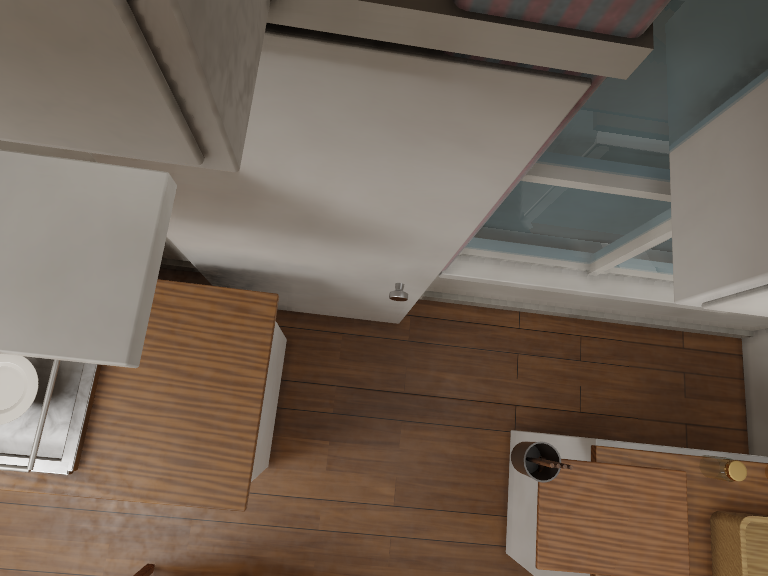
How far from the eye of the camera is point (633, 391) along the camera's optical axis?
8.802 ft

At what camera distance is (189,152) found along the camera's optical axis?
50.4cm

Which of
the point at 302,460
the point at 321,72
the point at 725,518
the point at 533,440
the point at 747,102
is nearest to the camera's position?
the point at 321,72

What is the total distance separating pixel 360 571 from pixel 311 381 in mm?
881

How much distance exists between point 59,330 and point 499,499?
2164 mm

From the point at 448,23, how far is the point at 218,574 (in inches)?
96.08

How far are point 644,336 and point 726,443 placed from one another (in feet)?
2.176

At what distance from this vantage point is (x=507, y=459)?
2540 mm

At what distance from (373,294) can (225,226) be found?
0.762m

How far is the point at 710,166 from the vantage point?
2.918 feet

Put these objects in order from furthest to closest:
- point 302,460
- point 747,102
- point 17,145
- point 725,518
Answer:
point 302,460
point 725,518
point 17,145
point 747,102

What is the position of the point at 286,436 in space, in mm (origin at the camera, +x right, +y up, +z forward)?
(-460, -700, 2460)

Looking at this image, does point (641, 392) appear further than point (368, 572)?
Yes

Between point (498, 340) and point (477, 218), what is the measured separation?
5.193 feet

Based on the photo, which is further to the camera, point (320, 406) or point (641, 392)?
point (641, 392)

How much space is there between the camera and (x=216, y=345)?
1.626 m

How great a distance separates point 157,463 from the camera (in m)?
1.532

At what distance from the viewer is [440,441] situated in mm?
2527

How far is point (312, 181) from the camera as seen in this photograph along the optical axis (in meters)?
1.089

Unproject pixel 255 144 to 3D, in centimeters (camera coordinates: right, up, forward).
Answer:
(-23.6, 26.3, 95.8)

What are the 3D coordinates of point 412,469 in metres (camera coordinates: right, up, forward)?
(0.136, -0.864, 2.484)

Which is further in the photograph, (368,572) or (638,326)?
(638,326)

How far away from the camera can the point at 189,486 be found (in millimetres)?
1527
